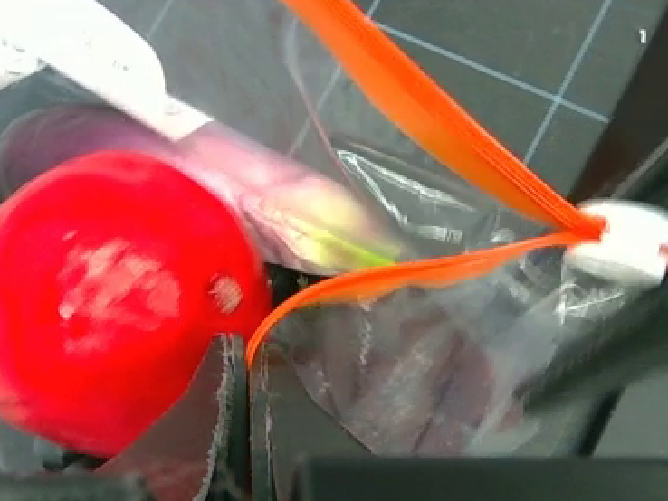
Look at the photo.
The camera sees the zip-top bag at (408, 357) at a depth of 6.1 in.
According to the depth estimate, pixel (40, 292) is 5.5 in from the camera.
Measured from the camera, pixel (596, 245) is 5.0 in away.
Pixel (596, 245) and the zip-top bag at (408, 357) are 1.8 in apart.
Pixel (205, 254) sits 5.9 in from the camera.
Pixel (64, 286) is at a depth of 5.5 in.
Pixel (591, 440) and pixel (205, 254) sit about 9.8 in from each other.
